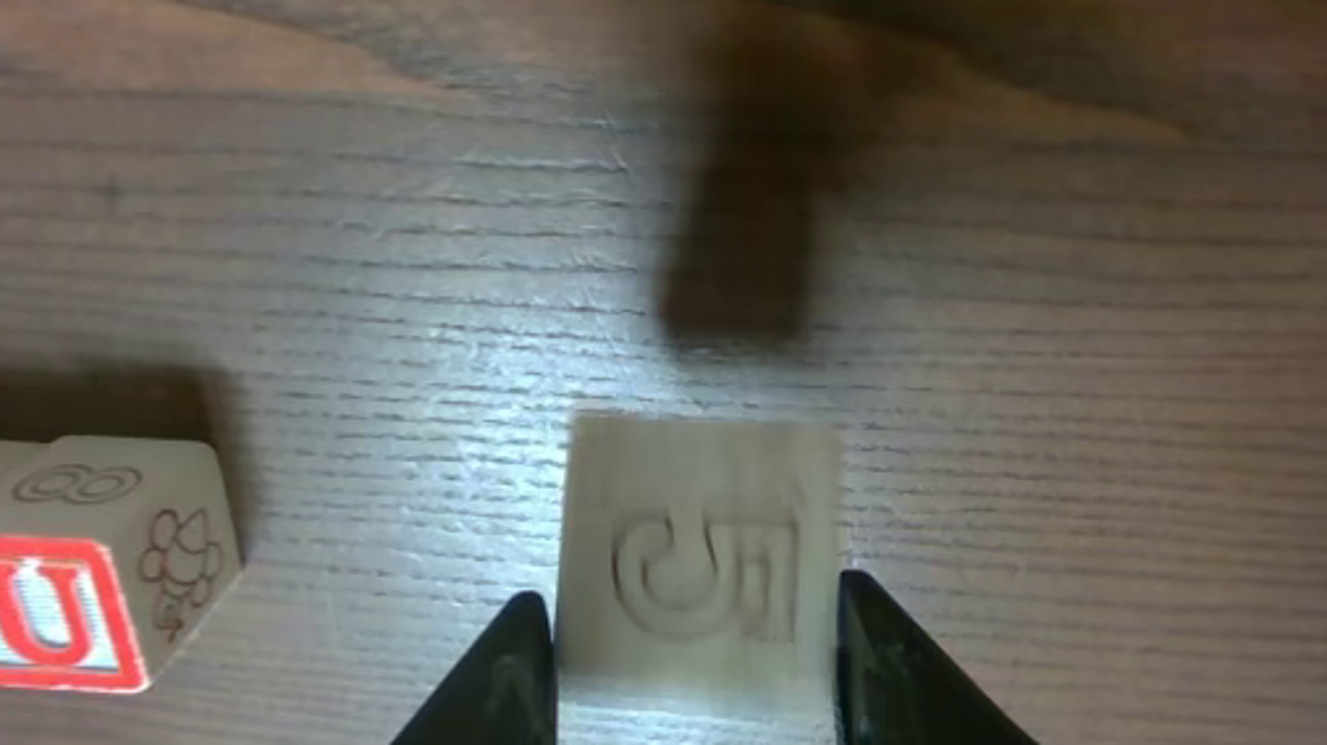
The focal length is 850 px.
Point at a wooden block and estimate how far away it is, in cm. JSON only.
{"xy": [82, 560], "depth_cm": 12.8}
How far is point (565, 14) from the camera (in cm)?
12.2
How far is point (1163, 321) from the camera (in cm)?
13.4
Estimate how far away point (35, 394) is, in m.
0.151
